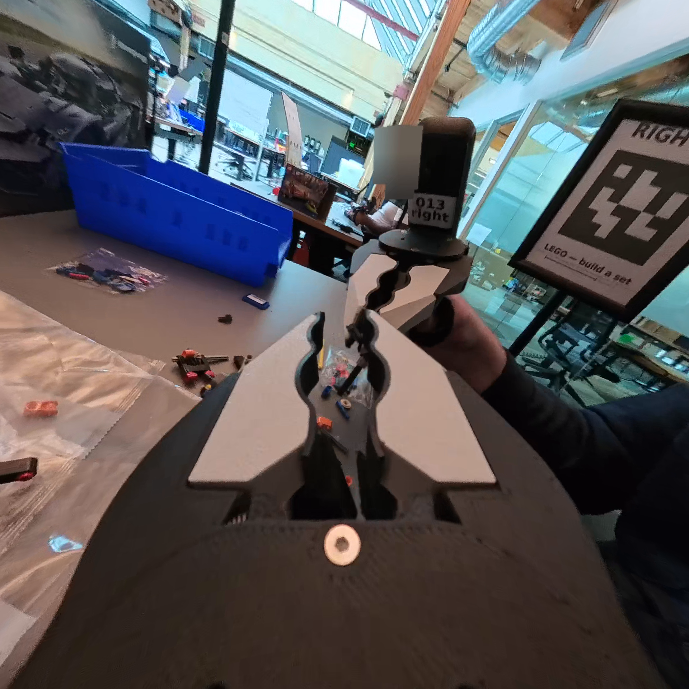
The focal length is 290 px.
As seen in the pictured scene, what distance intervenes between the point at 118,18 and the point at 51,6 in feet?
0.362

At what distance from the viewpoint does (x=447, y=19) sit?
2.930 m

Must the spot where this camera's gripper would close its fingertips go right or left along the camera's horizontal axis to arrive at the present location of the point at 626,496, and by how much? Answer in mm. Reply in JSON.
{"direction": "right", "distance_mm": 317}

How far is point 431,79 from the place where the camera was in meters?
3.173

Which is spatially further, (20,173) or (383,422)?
(20,173)

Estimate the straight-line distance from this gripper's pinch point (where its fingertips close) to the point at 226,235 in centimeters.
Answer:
35.4

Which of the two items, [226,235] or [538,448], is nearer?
[538,448]

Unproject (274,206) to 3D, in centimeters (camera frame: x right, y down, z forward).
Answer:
(-14.2, -28.2, 59.0)

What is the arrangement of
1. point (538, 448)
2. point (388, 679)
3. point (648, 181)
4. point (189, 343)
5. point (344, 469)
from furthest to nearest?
point (648, 181)
point (538, 448)
point (189, 343)
point (344, 469)
point (388, 679)

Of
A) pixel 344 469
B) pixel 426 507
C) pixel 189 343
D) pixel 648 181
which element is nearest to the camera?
pixel 426 507

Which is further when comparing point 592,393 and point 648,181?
point 592,393

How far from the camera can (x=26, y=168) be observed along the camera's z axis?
1.209 ft

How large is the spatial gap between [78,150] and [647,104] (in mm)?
880

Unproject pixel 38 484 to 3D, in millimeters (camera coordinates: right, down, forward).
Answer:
(-169, 77, 159)

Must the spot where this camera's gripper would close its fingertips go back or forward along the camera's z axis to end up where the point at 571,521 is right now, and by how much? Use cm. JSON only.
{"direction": "back", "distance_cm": 9.6}

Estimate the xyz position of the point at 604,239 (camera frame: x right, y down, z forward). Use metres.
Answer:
(0.492, -0.198, 0.546)

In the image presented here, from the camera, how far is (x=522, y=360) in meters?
2.994

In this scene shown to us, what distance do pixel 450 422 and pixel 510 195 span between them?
14.203 ft

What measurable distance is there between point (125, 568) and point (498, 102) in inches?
233.51

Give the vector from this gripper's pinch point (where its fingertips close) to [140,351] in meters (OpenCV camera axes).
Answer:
(-0.191, 0.022, 0.118)

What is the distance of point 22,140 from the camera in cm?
35.3

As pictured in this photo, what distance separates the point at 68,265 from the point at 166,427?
0.260 m

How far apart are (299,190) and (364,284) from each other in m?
1.596

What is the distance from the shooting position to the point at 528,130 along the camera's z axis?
3.406 m

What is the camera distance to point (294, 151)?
76.91 inches

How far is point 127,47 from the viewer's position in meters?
0.439

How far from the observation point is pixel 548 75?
3.245 m
